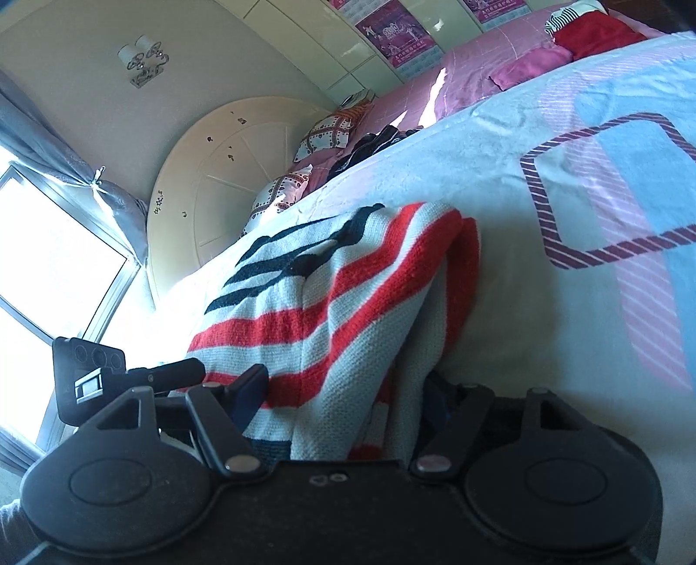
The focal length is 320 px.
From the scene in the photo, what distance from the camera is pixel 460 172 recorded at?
0.217 m

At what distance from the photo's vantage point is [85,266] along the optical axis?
1.147 metres

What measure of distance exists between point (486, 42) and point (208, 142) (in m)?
1.484

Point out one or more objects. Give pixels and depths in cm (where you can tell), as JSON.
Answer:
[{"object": "bright window", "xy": [47, 269]}, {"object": "round headboard", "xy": [226, 182], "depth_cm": 153.1}]

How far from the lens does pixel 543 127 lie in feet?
0.568

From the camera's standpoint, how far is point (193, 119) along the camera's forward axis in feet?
4.908

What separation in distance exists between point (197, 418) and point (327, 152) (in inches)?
67.05

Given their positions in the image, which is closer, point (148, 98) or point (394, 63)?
point (148, 98)

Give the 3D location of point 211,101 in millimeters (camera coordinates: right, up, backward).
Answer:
(-778, 1166, -1575)

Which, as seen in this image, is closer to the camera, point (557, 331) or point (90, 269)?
point (557, 331)

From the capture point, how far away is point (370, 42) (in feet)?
5.933

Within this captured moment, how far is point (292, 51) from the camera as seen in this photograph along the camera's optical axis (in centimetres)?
198.6

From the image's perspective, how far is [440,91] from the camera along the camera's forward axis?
3.365ft

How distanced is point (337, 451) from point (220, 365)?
9.3cm

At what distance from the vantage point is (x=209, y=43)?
1.579 metres

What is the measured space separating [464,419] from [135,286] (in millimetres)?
1513

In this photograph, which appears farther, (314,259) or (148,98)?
(148,98)

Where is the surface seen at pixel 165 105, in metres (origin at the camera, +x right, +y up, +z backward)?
(-0.978, 1.065, -1.379)
